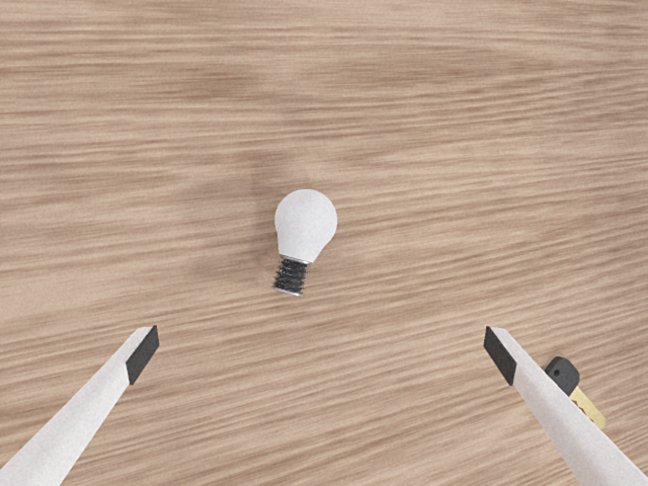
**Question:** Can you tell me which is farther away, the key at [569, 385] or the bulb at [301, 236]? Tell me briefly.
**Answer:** The key is deeper.

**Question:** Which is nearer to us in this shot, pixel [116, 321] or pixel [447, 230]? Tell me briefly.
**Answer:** Pixel [116, 321] is closer to the camera.

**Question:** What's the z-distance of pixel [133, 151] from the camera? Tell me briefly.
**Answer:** Depth: 152 mm.

